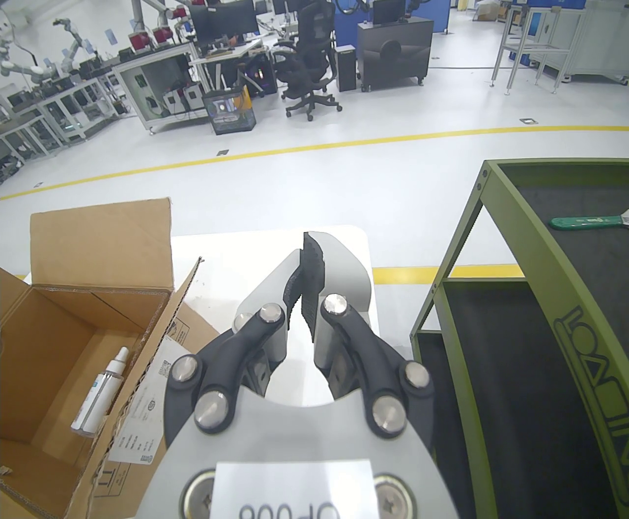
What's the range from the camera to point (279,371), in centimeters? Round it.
30 centimeters
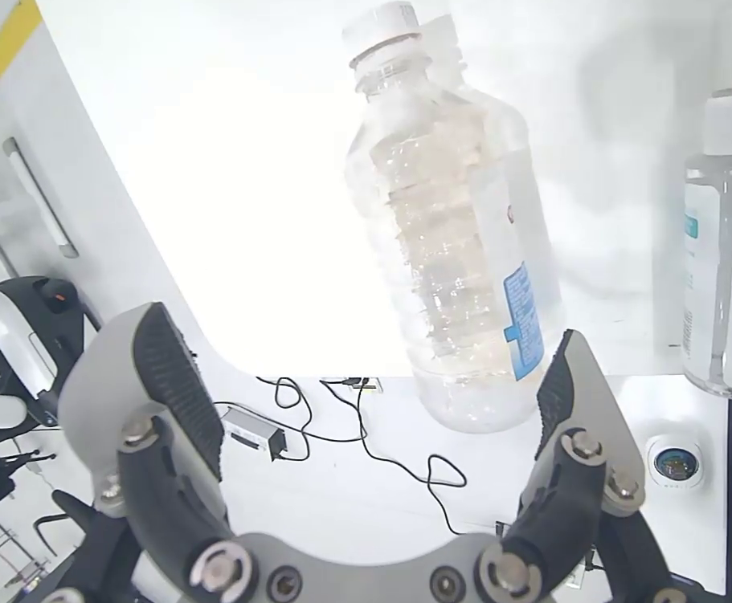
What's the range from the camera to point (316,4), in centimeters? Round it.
18 centimeters
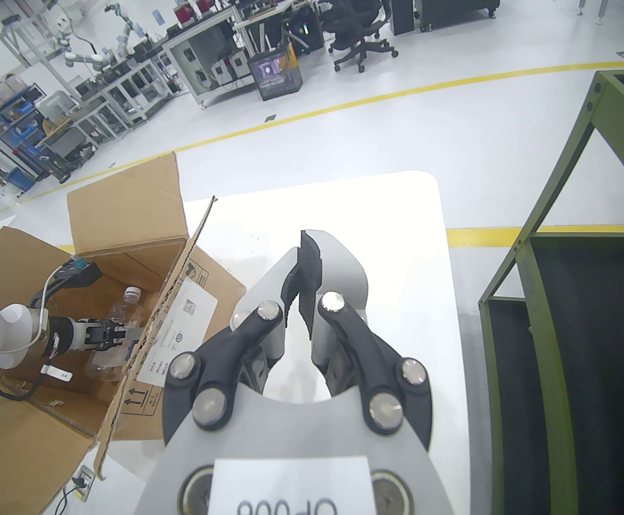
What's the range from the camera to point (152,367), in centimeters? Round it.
25 centimeters
